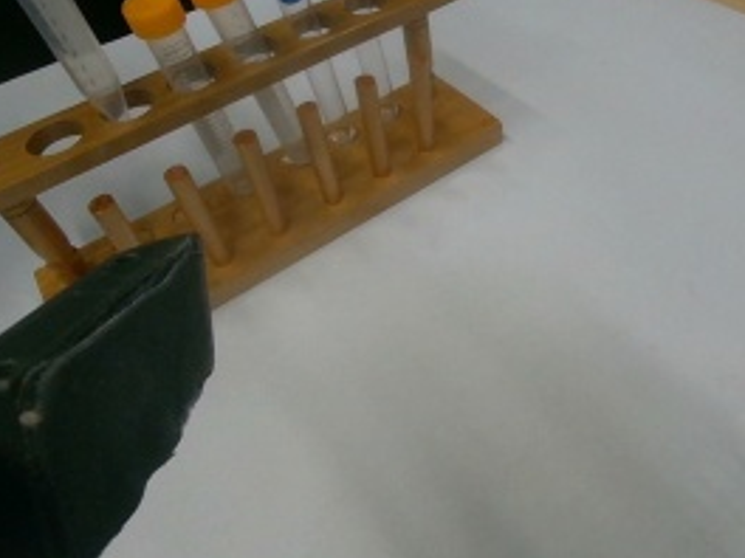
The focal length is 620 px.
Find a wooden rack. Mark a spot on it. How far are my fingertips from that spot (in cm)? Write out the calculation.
Where the fingertips would meet: at (493, 257), depth ≈ 11.2 cm
Wooden rack: at (261, 229), depth ≈ 30.0 cm
Ahead = object depth − fingertip depth = 30.0 − 11.2 = 18.8 cm
Right of the fingertips ≈ -9.9 cm
Down from the fingertips ≈ -0.3 cm
Total distance = √(ahead² + right² + down²) = √(18.8² + (-9.9)² + (-0.3)²) = 21.2 cm
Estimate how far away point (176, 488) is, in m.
0.230
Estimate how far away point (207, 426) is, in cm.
24.6
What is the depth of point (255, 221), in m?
0.304
